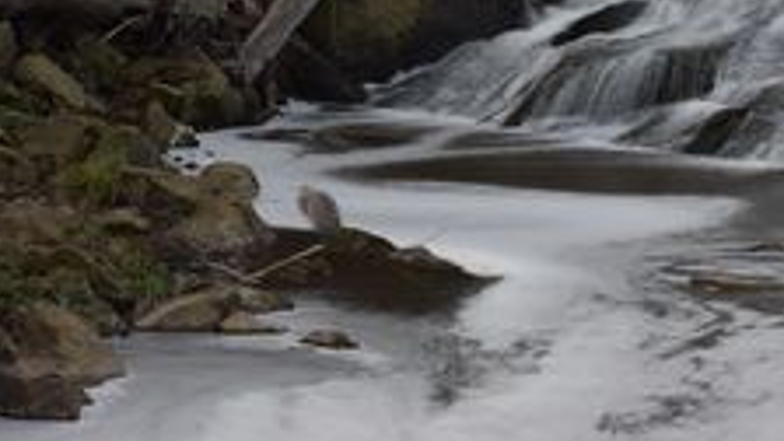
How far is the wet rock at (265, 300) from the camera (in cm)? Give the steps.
Endpoints: (238, 299), (294, 304)
Physical size ≈ 23.0 cm
Size in the image = √((294 − 238)² + (304 − 299)²) = 56 px
Focal length ≈ 2110 px
Depth = focal length × physical size / size in the image = 2110 × 23.0 / 56 = 866.6 cm
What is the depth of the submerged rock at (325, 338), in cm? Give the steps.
Endpoints: (299, 338), (357, 342)
Physical size ≈ 22.8 cm
Size in the image = √((357 − 299)² + (342 − 338)²) = 58 px
Depth = focal length × physical size / size in the image = 2110 × 22.8 / 58 = 829.4 cm
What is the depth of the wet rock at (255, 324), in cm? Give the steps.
Endpoints: (216, 326), (285, 327)
Physical size ≈ 26.9 cm
Size in the image = √((285 − 216)² + (327 − 326)²) = 69 px
Depth = focal length × physical size / size in the image = 2110 × 26.9 / 69 = 822.6 cm
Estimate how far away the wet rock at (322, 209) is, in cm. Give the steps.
Endpoints: (319, 188), (319, 232)
Physical size ≈ 21.4 cm
Size in the image = 232 − 188 = 44 px
Depth = focal length × physical size / size in the image = 2110 × 21.4 / 44 = 1026.2 cm
